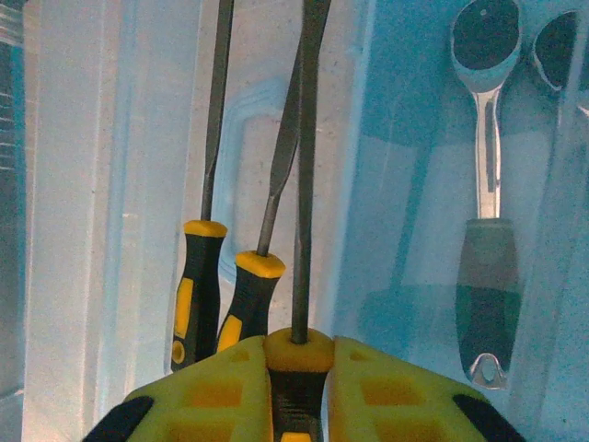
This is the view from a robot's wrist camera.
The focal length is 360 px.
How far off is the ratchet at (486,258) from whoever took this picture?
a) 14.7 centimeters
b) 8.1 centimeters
a)

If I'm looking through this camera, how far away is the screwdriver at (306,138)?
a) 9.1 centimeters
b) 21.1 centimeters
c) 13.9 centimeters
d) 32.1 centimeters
a)

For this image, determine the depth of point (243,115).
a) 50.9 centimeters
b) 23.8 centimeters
b)

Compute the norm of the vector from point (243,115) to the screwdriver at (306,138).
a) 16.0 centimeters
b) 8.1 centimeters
a)

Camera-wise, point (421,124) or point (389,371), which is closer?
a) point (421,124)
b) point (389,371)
b)

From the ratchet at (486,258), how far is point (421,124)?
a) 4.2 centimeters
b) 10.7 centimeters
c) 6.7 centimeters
c)

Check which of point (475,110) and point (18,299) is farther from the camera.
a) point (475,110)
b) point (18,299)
b)

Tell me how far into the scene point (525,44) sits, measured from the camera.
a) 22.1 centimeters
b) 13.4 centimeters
b)

